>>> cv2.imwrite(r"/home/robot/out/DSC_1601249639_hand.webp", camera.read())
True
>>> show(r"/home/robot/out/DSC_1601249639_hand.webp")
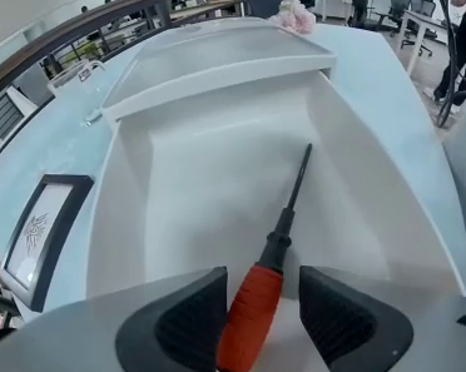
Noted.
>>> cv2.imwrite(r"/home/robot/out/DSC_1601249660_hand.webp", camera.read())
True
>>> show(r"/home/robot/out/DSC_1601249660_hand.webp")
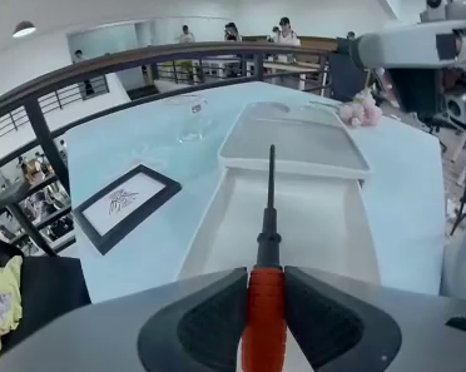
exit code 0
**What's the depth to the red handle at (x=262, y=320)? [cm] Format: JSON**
{"estimate_cm": 8.9}

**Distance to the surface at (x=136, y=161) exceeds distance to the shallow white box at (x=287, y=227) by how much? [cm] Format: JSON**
{"estimate_cm": 16.9}

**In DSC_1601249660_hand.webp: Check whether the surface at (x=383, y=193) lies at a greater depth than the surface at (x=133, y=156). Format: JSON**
{"estimate": false}

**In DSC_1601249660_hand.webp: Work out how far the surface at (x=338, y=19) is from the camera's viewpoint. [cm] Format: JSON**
{"estimate_cm": 338.5}

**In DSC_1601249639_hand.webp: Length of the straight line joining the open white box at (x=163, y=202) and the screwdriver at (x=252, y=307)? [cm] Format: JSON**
{"estimate_cm": 10.8}

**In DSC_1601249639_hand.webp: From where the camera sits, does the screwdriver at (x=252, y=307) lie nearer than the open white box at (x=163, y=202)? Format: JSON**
{"estimate": true}

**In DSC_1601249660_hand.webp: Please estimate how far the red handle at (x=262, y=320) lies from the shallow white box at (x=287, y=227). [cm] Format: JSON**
{"estimate_cm": 15.4}

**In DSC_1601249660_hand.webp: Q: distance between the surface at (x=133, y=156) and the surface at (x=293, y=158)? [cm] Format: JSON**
{"estimate_cm": 36.2}

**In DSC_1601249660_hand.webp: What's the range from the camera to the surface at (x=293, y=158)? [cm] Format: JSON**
{"estimate_cm": 22.1}

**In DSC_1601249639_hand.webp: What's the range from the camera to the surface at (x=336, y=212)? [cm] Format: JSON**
{"estimate_cm": 12.6}

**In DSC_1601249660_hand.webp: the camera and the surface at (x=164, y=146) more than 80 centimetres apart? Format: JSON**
{"estimate": false}

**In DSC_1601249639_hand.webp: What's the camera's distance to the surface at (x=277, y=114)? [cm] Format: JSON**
{"estimate_cm": 18.0}

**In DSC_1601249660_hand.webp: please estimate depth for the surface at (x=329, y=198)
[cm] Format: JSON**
{"estimate_cm": 25.0}

